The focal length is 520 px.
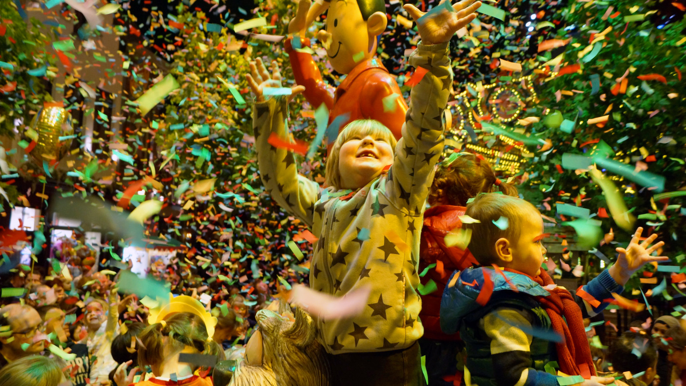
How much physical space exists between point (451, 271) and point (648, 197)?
225 inches

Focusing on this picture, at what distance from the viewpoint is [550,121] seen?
348 cm

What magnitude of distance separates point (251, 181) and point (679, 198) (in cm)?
606

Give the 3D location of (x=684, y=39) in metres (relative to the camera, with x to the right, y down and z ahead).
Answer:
(4.22, -1.89, 6.37)

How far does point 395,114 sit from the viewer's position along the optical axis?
97.5 inches

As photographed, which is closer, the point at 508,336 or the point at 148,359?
the point at 508,336

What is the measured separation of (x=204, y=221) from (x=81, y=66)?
761 cm

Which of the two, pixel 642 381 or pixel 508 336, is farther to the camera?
pixel 642 381

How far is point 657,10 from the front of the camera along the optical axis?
6.83 m

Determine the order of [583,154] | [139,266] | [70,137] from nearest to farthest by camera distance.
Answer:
[70,137]
[583,154]
[139,266]

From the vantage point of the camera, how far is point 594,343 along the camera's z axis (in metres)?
3.45

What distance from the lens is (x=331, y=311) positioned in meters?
1.83

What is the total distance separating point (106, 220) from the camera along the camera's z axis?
10.6 m

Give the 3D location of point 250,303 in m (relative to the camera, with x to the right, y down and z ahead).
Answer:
(-0.97, 1.16, 5.42)

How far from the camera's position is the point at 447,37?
1602 millimetres

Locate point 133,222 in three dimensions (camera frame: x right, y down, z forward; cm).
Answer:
(-128, 18, 316)

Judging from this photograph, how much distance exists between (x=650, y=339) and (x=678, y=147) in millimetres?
3282

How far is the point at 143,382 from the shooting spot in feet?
8.66

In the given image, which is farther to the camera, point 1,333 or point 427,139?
point 1,333

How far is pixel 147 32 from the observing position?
21.2 feet

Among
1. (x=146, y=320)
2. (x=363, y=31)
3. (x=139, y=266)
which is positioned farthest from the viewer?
(x=139, y=266)

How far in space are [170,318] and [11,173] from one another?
647 centimetres

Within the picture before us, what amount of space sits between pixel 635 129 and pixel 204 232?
21.9ft
